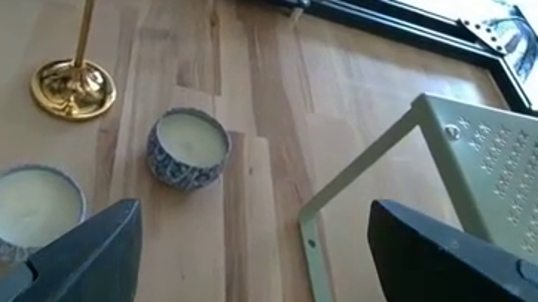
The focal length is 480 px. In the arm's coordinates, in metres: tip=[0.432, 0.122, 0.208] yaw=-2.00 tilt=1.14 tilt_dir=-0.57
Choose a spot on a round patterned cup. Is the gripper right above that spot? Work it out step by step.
Round patterned cup: at (188, 140)
Spot straight below the gripper: below the picture
Error right in the picture ≈ 0.016 m
Error up in the picture ≈ 0.184 m
Picture right, in the arm's axes = (cos(yaw), sin(yaw)) = (cos(-2.00), sin(-2.00)) = (-0.416, -0.909)
Picture up, in the arm's axes = (-sin(yaw), cos(yaw)) = (0.909, -0.416)
Move = error right * picture right + error up * picture up = 0.016 * (-0.416, -0.909) + 0.184 * (0.909, -0.416) = (0.161, -0.091) m
Goal = tip + move = (0.432, 0.122) + (0.161, -0.091) = (0.593, 0.031) m
Distance to move = sqrt(0.161^2 + (-0.091)^2) = 0.185 m
Lined up (within 0.02 m)? 0.185 >= 0.02, so no
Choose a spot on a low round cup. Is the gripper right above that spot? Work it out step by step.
Low round cup: at (185, 176)
Spot straight below the gripper: below the picture
Error right in the picture ≈ 0.017 m
Error up in the picture ≈ 0.157 m
Picture right, in the arm's axes = (cos(yaw), sin(yaw)) = (cos(-2.00), sin(-2.00)) = (-0.416, -0.909)
Picture up, in the arm's axes = (-sin(yaw), cos(yaw)) = (0.909, -0.416)
Move = error right * picture right + error up * picture up = 0.017 * (-0.416, -0.909) + 0.157 * (0.909, -0.416) = (0.136, -0.081) m
Goal = tip + move = (0.432, 0.122) + (0.136, -0.081) = (0.568, 0.041) m
Distance to move = sqrt(0.136^2 + (-0.081)^2) = 0.158 m
Lined up (within 0.02 m)? 0.158 >= 0.02, so no
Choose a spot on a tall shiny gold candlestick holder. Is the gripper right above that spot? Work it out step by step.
Tall shiny gold candlestick holder: at (72, 84)
Spot straight below the gripper: below the picture
Error right in the picture ≈ -0.078 m
Error up in the picture ≈ 0.228 m
Picture right, in the arm's axes = (cos(yaw), sin(yaw)) = (cos(-2.00), sin(-2.00)) = (-0.416, -0.909)
Picture up, in the arm's axes = (-sin(yaw), cos(yaw)) = (0.909, -0.416)
Move = error right * picture right + error up * picture up = -0.078 * (-0.416, -0.909) + 0.228 * (0.909, -0.416) = (0.240, -0.024) m
Goal = tip + move = (0.432, 0.122) + (0.240, -0.024) = (0.672, 0.098) m
Distance to move = sqrt(0.240^2 + (-0.024)^2) = 0.241 m
Lined up (within 0.02 m)? 0.241 >= 0.02, so no
